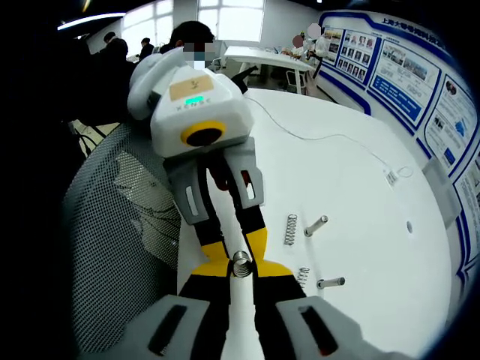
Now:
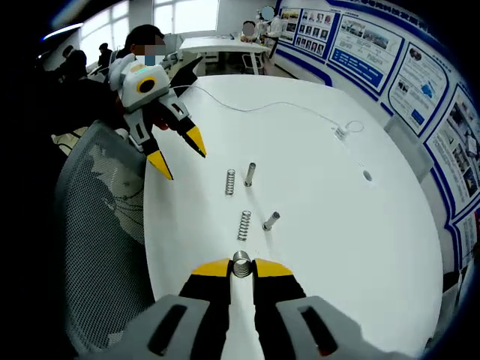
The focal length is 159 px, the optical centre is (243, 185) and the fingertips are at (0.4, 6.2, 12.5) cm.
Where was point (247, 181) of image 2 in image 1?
[308, 231]
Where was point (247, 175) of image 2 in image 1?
[312, 226]
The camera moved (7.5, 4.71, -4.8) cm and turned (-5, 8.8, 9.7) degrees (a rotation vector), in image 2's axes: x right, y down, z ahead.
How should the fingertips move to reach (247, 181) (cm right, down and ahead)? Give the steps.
Match in image 1: (308, 231)
Lens distortion: too large to triangulate
Depth ≈ 30.6 cm
Right of the camera = (x - centre x) · depth / focal length = (247 - 243) · 30.6 / 159 = 0.8 cm
Down from the camera = (y - centre y) · depth / focal length = (181 - 185) · 30.6 / 159 = -0.8 cm
From the fingertips = (right, down, depth) - fingertips = (0.8, -0.8, 30.6) - (0.4, 6.2, 12.5) = (0.4, -7.0, 18.1) cm
Would the fingertips close on that exact spot? no
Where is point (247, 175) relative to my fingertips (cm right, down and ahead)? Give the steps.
Match in image 1: (312, 226)
Lens distortion: too large to triangulate
Depth ≈ 28.9 cm
Right of the camera ≈ 0.9 cm
Down from the camera ≈ -1.9 cm
From the fingertips = (right, down, depth) - fingertips = (0.9, -1.9, 28.9) - (0.4, 6.2, 12.5) = (0.5, -8.1, 16.4) cm
Would the fingertips close on that exact spot? no
